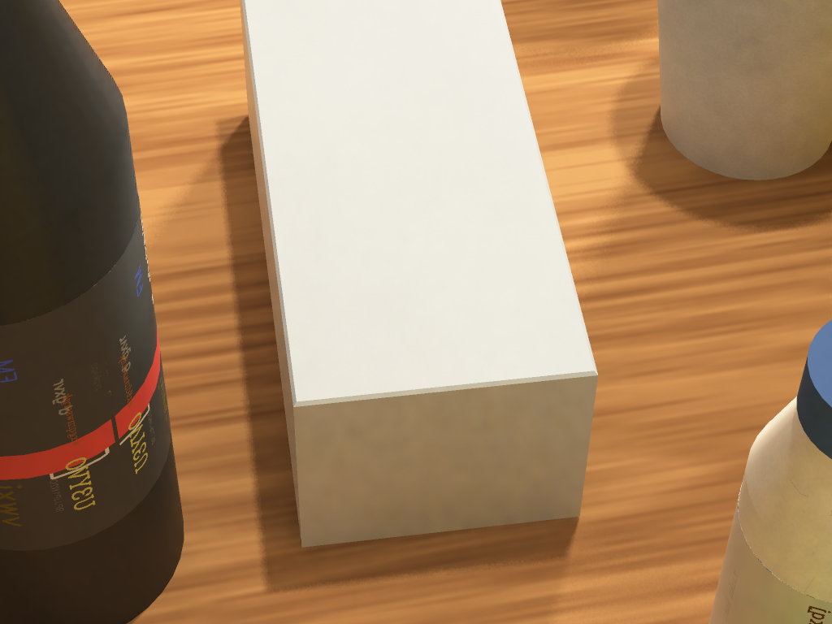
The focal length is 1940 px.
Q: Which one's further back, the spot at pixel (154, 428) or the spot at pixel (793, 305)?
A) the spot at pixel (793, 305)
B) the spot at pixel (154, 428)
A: A
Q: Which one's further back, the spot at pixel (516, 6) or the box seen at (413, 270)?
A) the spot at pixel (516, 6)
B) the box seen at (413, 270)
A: A
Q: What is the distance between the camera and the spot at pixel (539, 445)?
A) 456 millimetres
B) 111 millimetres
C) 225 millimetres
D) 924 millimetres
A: A
